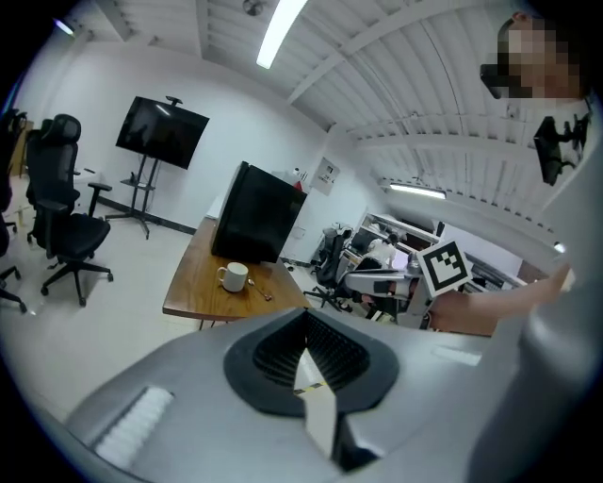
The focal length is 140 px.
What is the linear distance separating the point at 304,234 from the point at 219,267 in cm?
219.4

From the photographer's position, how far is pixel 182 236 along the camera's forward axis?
1820 mm

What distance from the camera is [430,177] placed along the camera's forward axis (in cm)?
213.1

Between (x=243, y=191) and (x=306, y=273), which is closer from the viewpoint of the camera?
(x=243, y=191)

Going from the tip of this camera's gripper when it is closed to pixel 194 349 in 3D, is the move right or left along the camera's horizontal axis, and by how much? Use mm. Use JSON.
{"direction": "left", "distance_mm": 60}

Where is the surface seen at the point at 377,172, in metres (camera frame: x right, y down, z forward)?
(1.889, -1.742, 3.208)

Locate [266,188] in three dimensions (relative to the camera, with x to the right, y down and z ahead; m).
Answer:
(-0.179, -0.251, 0.653)

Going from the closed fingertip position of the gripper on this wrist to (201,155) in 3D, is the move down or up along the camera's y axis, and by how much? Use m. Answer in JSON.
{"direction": "up", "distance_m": 1.277}

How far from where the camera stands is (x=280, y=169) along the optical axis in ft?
7.21

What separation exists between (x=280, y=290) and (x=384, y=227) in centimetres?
385.7

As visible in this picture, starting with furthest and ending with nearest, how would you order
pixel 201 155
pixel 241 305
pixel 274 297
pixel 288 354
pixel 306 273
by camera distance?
pixel 306 273 > pixel 201 155 > pixel 274 297 > pixel 241 305 > pixel 288 354

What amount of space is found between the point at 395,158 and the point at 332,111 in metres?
1.49

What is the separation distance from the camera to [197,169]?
5.464 ft

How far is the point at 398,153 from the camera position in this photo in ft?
6.94

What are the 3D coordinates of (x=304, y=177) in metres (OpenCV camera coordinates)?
(0.025, -1.092, 2.372)

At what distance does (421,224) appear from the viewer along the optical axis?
370.7cm

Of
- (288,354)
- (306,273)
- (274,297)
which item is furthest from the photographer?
(306,273)

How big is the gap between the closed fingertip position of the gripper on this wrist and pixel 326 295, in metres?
2.02

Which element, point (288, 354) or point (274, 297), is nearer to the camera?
point (288, 354)

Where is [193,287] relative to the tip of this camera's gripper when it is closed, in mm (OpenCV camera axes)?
(-393, 112, 306)

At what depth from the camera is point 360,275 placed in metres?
0.23

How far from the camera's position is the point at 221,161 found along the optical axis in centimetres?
178.0

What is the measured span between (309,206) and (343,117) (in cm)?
172.1

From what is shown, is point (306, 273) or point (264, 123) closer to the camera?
point (264, 123)

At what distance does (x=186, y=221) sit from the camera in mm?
1862

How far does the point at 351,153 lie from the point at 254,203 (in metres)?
2.77

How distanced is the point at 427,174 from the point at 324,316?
338.2 cm
